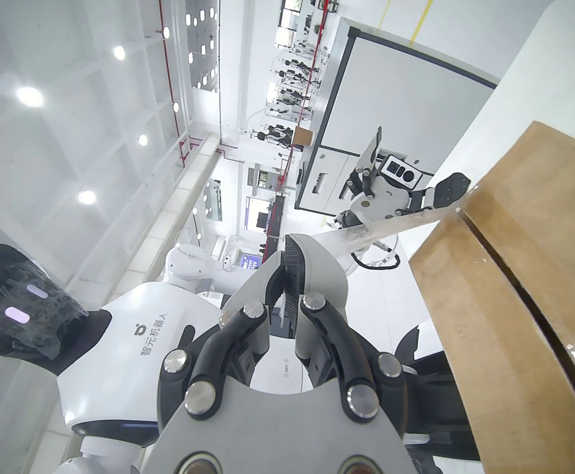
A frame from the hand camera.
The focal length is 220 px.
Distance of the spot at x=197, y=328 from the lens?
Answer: Roughly 41.5 centimetres.
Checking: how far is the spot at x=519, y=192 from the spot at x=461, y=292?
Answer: Close to 13.2 centimetres.
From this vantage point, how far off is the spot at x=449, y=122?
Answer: The depth is 75.4 centimetres.
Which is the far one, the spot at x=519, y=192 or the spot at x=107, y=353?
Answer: The more distant is the spot at x=107, y=353.
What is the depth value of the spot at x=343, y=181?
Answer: That's 95.3 centimetres.
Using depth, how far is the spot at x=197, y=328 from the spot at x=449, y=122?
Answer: 100.9 centimetres
